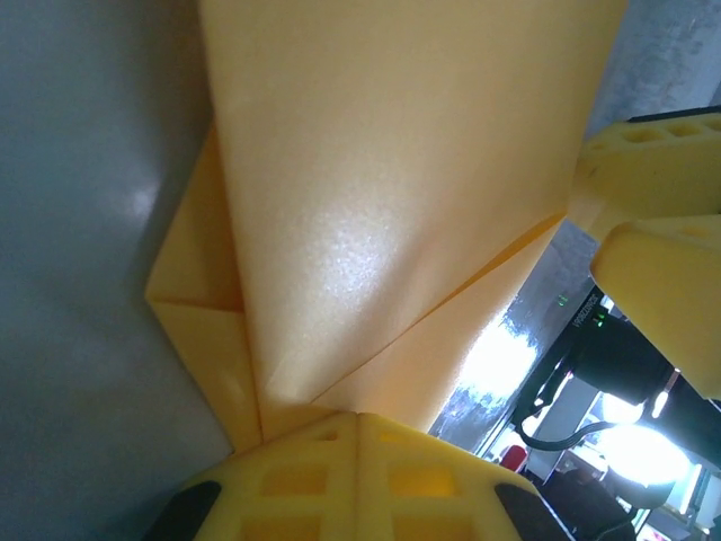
Looking at point (655, 51) and point (272, 254), what sits nearer the lens is point (272, 254).
Looking at point (551, 147) and point (389, 258), what sits nearer the lens is point (389, 258).
The segment joining point (272, 254) and point (551, 147) has a length of 0.081 metres.
The vector from point (322, 448) to point (337, 299) has a length of 0.027 metres.
Point (337, 299) has a depth from the camera of 0.067 metres.
Relative to the camera, point (216, 453) sits at a depth of 0.069 metres.
